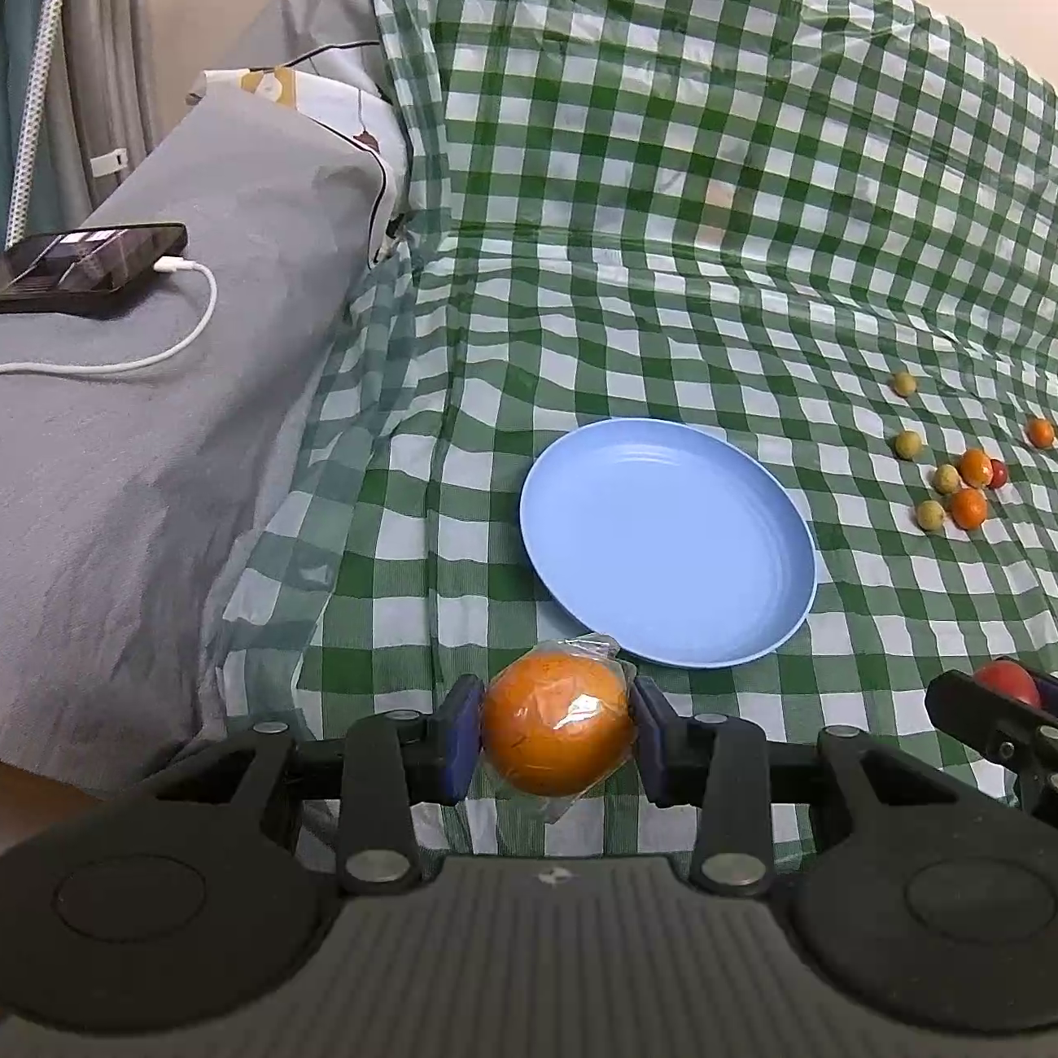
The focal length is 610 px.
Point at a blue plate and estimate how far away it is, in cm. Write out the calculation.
Pixel: (664, 538)
Endpoints: (535, 463), (802, 621)
Apparent size = √((802 - 535)² + (621 - 463)²) = 310 px
Actual size ≈ 19.6 cm
Distance = focal length · actual size / apparent size = 610 · 19.6 / 310 = 38.6 cm
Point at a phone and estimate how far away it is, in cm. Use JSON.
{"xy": [89, 269], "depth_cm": 21.9}
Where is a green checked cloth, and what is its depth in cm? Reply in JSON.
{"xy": [714, 218], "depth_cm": 61.6}
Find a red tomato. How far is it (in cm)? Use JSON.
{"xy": [1003, 677], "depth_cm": 14.7}
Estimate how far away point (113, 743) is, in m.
0.19
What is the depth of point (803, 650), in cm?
35.9
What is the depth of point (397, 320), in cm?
47.5
